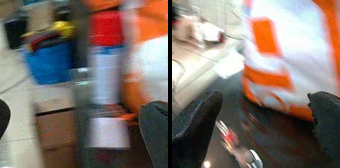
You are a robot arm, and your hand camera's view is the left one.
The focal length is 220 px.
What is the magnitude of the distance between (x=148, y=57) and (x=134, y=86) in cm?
6.8

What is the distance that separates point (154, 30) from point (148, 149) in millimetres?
222

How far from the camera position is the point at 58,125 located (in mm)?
845

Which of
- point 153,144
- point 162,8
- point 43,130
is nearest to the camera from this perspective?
point 153,144

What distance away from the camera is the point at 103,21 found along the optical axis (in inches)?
14.00

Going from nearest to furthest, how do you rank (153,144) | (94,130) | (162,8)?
(153,144)
(162,8)
(94,130)

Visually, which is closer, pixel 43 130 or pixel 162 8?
pixel 162 8

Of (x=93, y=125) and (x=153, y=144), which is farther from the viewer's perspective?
(x=93, y=125)

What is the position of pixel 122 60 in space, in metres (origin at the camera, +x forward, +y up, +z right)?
(0.367, 0.038, 0.062)

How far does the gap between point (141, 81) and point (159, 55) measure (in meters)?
0.054

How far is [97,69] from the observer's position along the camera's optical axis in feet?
1.344

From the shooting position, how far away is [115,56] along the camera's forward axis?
1.209ft

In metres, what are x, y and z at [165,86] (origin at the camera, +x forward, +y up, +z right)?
(0.300, -0.004, 0.106)

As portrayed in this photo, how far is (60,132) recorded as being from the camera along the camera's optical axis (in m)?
0.840

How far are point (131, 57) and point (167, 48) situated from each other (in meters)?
0.065

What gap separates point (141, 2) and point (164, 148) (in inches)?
9.61

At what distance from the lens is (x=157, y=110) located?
0.286 feet

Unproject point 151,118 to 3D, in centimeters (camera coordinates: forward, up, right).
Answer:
(9.0, -1.4, 2.7)

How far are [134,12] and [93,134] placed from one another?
0.209m

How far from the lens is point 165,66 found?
289 millimetres

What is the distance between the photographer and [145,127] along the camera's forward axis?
0.097 meters

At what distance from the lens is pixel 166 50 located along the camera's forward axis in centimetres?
28.2
